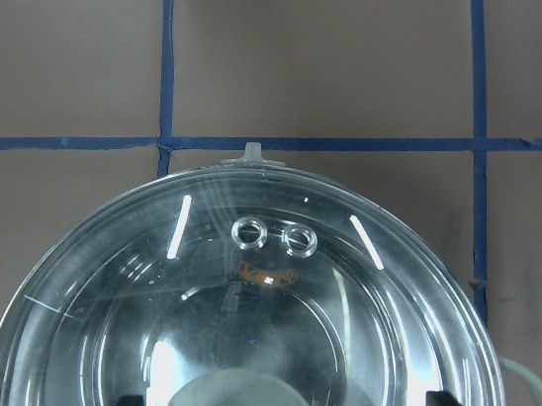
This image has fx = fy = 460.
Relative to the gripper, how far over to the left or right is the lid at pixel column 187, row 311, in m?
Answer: 0.052 metres to the left.
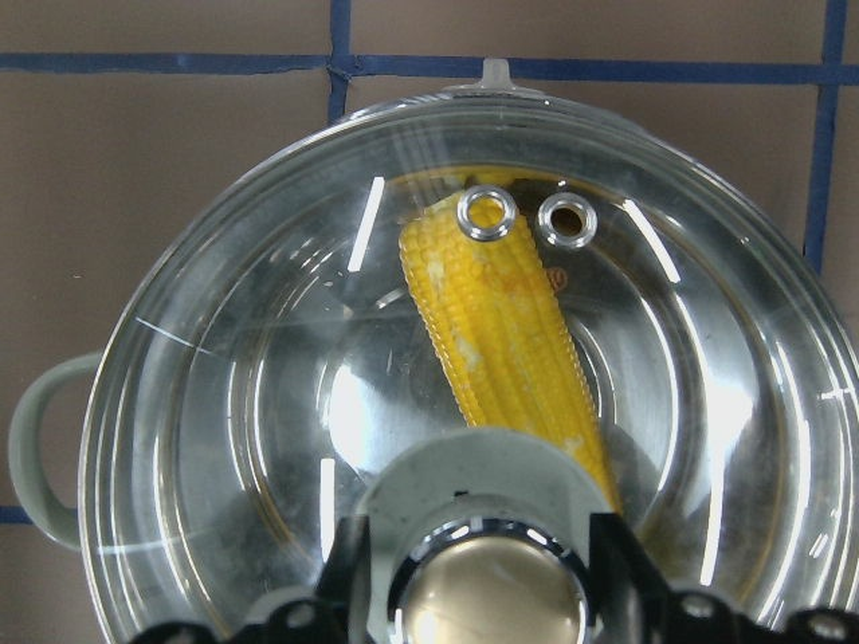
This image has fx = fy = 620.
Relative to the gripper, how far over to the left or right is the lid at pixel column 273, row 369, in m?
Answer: 0.079 metres to the left.
